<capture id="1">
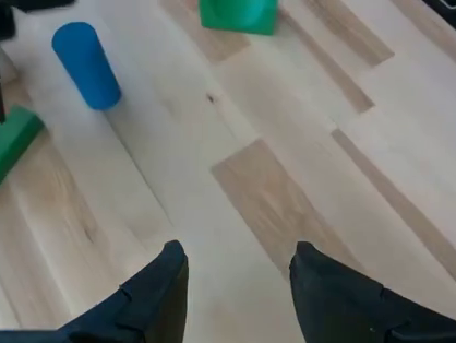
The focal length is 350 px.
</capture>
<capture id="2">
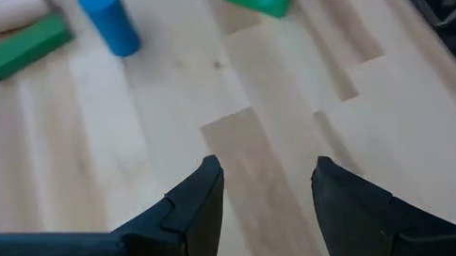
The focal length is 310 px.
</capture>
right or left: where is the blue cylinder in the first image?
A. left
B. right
A. left
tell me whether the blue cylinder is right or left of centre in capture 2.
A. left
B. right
A. left
